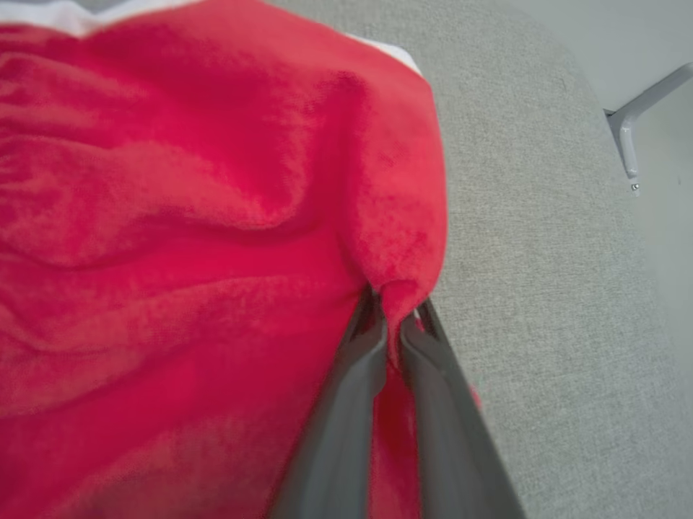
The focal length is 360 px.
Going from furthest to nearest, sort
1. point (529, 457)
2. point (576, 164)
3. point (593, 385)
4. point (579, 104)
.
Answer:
point (579, 104) > point (576, 164) > point (593, 385) > point (529, 457)

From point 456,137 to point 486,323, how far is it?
9.6 cm

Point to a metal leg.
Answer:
[629,138]

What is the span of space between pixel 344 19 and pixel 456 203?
11.3cm

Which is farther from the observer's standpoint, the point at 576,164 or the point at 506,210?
the point at 576,164

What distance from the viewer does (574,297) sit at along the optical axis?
17.8 cm

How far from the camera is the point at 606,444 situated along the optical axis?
6.39 inches

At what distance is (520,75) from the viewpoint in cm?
21.5

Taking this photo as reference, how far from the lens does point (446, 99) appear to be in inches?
7.32

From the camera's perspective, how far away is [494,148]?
7.38 inches

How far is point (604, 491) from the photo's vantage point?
0.156 meters

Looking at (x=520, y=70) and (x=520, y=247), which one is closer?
(x=520, y=247)

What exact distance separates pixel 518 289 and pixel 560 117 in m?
0.130

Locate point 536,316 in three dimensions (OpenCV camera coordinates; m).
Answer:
(0.094, 0.028, 0.167)

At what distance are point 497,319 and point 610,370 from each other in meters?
0.077

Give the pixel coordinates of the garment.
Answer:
[133, 252]

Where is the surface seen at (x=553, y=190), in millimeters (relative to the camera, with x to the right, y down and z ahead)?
(119, -40, 193)

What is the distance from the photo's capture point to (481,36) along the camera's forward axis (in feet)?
0.706

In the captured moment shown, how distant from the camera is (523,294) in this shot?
0.168 m
